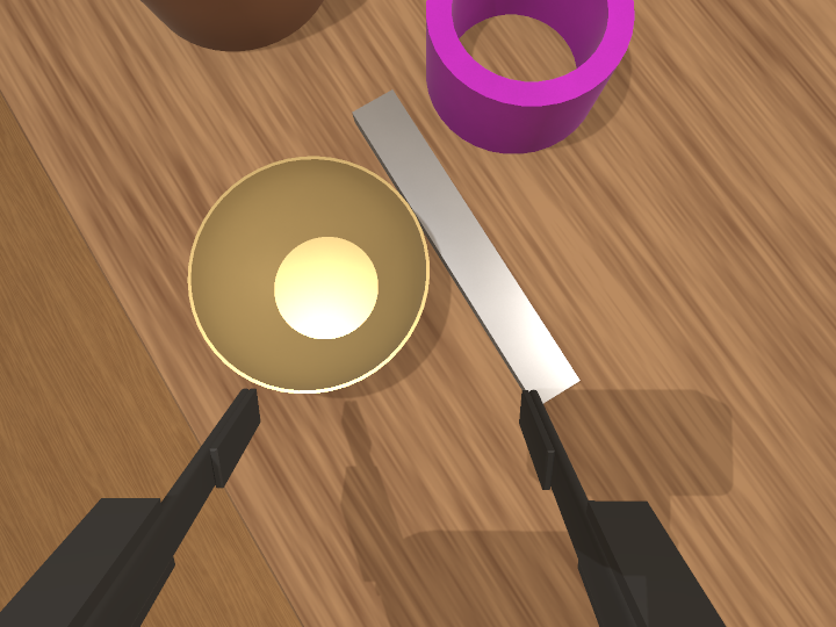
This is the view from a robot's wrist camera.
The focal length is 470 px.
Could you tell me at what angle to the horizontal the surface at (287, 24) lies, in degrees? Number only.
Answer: 81
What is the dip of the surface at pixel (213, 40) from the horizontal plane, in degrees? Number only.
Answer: 81
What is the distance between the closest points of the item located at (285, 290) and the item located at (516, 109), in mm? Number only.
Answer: 59
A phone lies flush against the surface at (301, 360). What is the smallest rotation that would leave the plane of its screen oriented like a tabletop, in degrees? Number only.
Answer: 51
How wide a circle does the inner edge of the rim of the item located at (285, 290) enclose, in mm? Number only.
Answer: 110
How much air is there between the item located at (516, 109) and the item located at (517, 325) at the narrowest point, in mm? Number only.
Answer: 17
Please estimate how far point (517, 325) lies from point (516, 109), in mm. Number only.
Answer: 106
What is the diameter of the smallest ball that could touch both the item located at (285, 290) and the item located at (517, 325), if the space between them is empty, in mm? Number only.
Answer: 18
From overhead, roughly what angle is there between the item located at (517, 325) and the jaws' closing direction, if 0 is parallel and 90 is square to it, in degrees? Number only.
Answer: 59
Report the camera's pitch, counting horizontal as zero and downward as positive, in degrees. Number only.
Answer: 82
